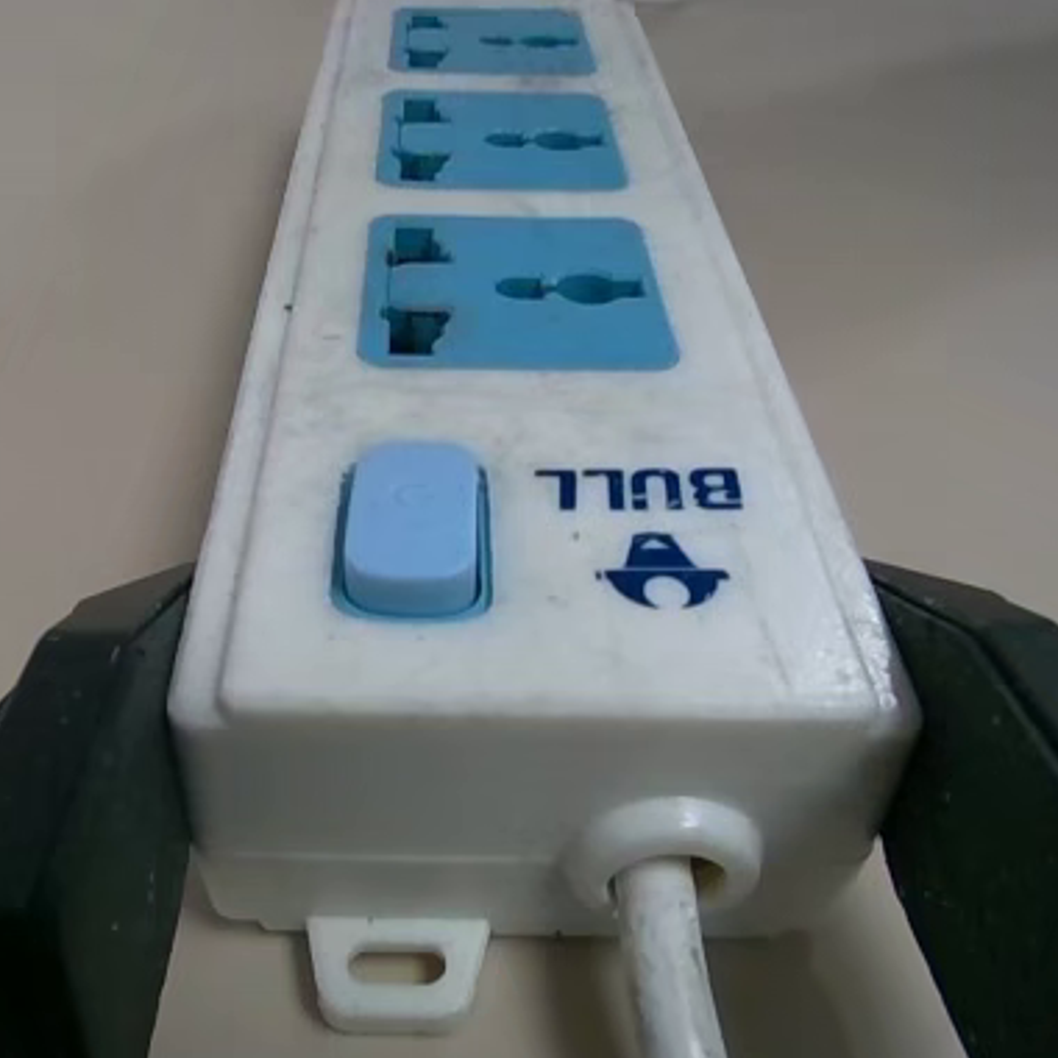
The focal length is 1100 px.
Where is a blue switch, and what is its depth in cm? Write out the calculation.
Position in the image: (416, 513)
Edge pixels: (341, 529), (483, 529)
Span in the image = 483 − 341 = 142 px
True span ≈ 1.1 cm
Distance = focal length × true span / span in the image = 1100 × 1.1 / 142 = 8.5 cm
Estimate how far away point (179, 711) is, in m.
0.083
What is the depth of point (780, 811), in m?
0.087
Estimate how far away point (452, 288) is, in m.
0.122
